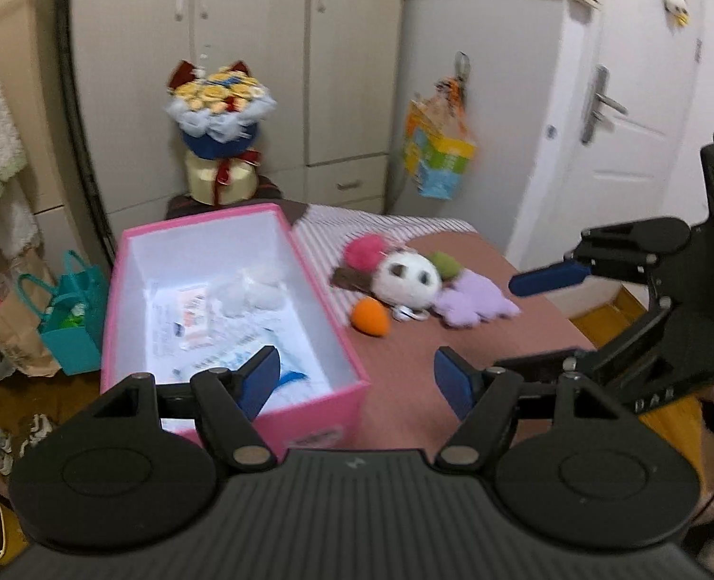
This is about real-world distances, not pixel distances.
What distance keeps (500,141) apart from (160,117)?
3.118 feet

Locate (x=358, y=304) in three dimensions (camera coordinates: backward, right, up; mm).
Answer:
(-427, 2, -18)

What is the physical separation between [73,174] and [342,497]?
1.38 m

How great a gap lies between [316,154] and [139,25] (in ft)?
2.47

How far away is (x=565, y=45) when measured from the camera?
54.1 centimetres

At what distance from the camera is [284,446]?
10.64 inches

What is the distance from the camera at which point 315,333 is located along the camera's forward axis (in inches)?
14.65

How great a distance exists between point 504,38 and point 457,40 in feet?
0.64

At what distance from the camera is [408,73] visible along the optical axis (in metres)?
1.08

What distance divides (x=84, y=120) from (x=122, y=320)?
0.82 metres

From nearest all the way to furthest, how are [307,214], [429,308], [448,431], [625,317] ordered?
[448,431] < [429,308] < [307,214] < [625,317]

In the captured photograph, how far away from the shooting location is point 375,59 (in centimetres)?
102.9

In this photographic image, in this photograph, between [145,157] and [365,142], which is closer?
[145,157]

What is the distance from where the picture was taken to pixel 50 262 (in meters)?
0.95

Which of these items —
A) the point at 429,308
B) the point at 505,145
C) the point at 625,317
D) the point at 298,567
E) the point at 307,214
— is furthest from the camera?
the point at 625,317

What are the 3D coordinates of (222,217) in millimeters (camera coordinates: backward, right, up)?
(-420, -170, 90)

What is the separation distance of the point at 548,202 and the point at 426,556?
0.99 m

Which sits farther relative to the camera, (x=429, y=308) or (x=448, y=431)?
(x=429, y=308)

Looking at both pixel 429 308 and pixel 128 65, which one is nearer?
pixel 429 308

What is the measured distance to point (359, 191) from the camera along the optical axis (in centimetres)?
137.4

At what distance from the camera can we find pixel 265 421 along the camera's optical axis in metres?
0.23

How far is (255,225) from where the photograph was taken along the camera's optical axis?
445 millimetres

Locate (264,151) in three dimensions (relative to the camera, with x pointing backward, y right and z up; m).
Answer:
(-1.067, -0.303, 0.449)
